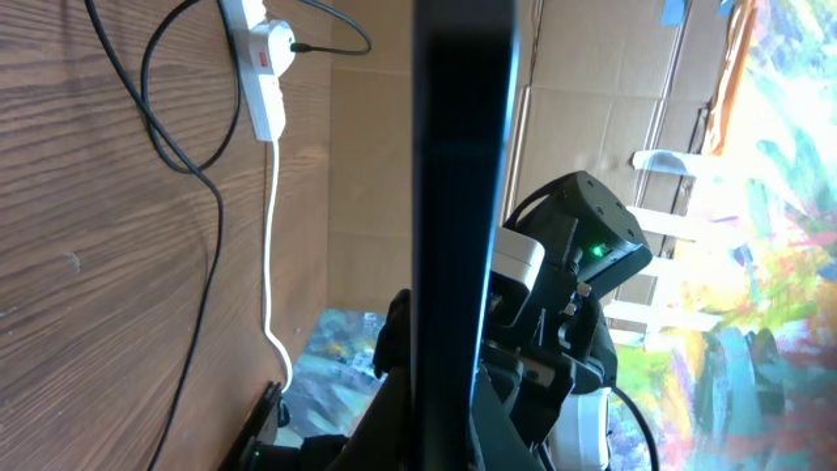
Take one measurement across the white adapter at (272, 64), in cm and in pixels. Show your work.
Actual size ≈ 6.3 cm
Endpoints: (239, 73), (291, 60)
Size in pixels = √((291 − 239)² + (73 − 60)²) = 54 px
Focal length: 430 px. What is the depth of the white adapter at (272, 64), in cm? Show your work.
Distance from the camera = focal length × actual size / size in pixels = 430 × 6.3 / 54 = 50.2 cm
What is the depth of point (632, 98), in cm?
93.3
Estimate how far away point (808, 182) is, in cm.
100.6
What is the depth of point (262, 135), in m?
0.576
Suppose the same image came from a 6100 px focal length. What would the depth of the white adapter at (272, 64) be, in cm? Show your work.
Distance from the camera = focal length × actual size / size in pixels = 6100 × 6.3 / 54 = 711.7 cm
